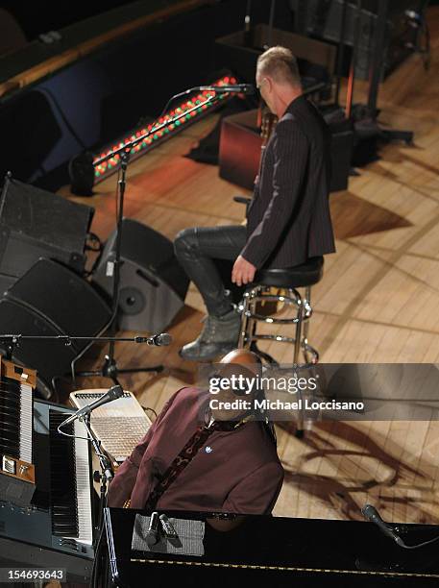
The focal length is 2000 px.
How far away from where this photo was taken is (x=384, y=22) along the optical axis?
637 inches

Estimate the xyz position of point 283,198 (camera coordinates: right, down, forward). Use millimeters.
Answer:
(294, -437, 9125)

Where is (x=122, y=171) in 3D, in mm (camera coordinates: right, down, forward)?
(-462, -583, 9508)

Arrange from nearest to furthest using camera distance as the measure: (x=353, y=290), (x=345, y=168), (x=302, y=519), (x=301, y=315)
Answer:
(x=302, y=519), (x=301, y=315), (x=353, y=290), (x=345, y=168)

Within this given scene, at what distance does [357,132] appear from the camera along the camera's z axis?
16.2 meters

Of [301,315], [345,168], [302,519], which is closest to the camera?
[302,519]

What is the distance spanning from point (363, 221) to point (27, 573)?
8.41 meters

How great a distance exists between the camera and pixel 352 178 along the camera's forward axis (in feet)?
52.3

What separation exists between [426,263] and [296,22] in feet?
22.8

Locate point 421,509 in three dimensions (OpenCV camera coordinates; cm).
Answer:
(90, 97, 896)

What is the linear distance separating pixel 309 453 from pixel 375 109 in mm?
8212

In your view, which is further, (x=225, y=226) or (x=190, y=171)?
(x=190, y=171)

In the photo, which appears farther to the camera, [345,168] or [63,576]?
[345,168]

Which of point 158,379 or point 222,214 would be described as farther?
point 222,214

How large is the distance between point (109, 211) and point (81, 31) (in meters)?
1.88

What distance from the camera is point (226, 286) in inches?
437

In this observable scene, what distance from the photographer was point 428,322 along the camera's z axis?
39.1 ft

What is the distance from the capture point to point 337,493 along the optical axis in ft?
29.9

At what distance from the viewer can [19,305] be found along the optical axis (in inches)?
392

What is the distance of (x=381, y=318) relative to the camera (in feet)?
39.3

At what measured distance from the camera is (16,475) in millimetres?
6555

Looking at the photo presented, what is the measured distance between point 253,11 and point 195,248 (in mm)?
9032

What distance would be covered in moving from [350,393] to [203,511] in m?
3.97
